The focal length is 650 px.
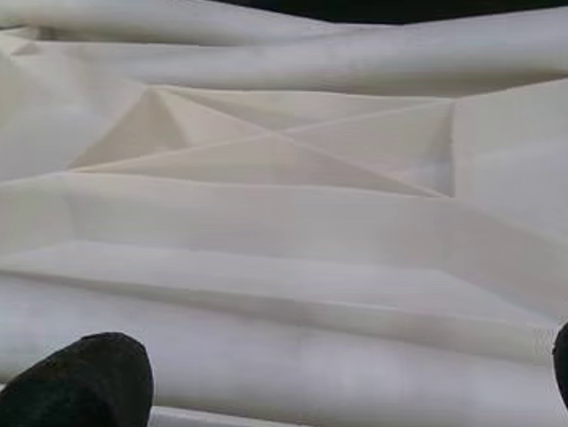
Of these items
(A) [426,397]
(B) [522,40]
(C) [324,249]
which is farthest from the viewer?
(B) [522,40]

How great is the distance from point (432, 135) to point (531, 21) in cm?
8.5

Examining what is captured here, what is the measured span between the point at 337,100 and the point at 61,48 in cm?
18.6

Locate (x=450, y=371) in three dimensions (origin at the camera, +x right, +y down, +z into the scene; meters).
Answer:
(0.042, 0.040, 0.162)

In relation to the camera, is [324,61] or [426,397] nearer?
[426,397]

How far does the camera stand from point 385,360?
16.7 cm

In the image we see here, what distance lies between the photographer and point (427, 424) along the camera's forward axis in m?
0.157

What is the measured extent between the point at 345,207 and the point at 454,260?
0.154 feet

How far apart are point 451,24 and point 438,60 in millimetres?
23

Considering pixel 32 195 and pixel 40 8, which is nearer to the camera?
pixel 32 195

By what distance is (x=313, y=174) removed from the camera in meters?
0.291

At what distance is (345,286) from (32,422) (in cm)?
19.1

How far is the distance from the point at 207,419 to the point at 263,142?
0.543ft

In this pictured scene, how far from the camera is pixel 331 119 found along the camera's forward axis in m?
0.340

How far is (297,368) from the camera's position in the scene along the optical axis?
0.168 meters

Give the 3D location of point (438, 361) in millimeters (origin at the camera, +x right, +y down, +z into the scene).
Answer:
(40, 38, 164)

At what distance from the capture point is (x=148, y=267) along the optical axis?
0.881 feet

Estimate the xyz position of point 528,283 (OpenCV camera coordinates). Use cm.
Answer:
(9.0, 2.6, 23.5)

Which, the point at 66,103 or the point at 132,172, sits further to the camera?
the point at 66,103

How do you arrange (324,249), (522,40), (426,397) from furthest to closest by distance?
(522,40) > (324,249) > (426,397)

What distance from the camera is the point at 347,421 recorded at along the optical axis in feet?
0.527

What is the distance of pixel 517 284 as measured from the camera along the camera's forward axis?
23.8cm

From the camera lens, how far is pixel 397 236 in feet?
0.831
